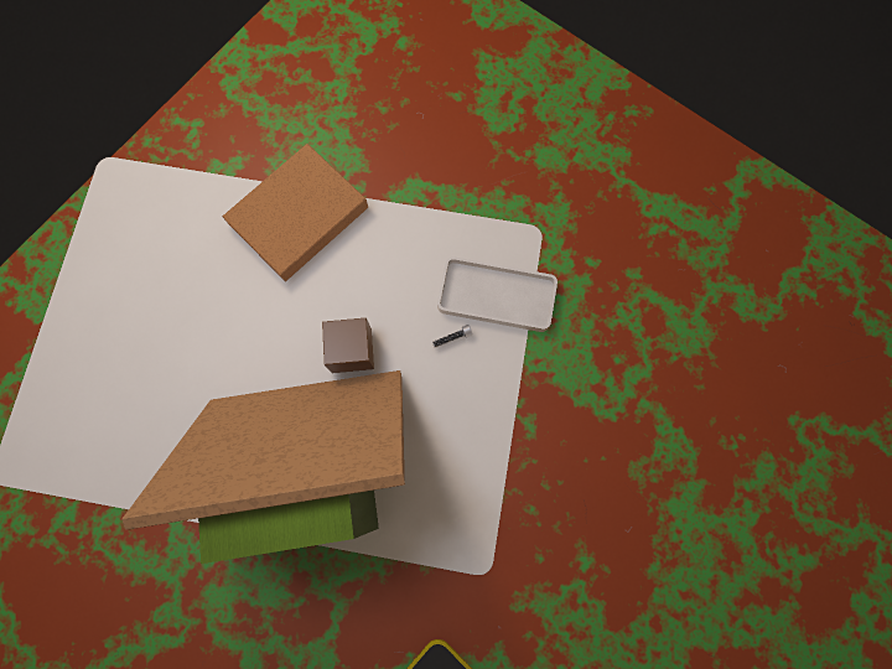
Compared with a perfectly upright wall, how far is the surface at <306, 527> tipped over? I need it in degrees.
90

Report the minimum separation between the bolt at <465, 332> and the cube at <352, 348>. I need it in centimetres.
4.8

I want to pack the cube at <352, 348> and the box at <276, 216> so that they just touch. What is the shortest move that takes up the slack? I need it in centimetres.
5.8

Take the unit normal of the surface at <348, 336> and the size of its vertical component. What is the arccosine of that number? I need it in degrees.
0

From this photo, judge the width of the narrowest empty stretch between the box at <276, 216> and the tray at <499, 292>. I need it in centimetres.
8.4

